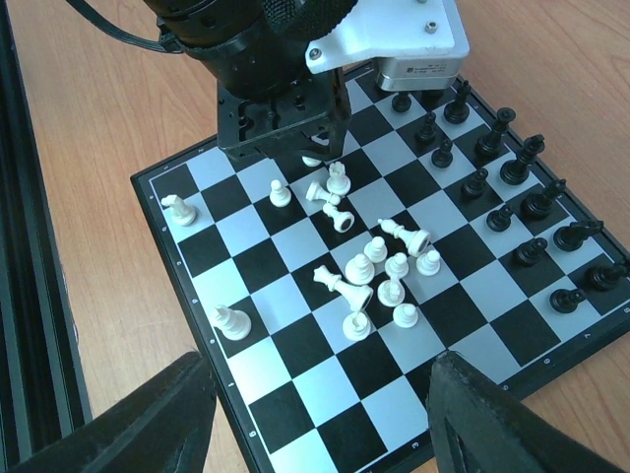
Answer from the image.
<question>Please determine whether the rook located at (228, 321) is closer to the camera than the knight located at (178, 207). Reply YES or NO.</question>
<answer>YES</answer>
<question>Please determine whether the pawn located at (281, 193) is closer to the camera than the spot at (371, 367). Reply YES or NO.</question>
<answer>NO</answer>
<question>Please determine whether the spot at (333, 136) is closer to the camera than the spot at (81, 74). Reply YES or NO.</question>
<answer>YES</answer>
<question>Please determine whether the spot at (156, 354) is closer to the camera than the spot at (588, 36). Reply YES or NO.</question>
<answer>YES</answer>
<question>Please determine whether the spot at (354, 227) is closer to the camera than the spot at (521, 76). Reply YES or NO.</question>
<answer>YES</answer>
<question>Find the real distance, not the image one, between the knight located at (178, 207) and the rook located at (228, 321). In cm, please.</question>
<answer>10.2 cm</answer>
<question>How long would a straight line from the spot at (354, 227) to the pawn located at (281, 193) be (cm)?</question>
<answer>6.0 cm</answer>
